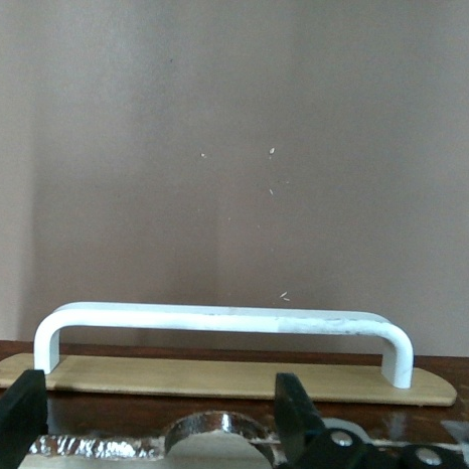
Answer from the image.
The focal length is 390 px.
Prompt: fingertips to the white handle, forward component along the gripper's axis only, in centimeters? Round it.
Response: I'd say 3 cm.

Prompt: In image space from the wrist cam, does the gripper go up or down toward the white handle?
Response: That's a move up.

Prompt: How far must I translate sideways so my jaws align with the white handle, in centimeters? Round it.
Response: Best guess: 4 cm to the left.

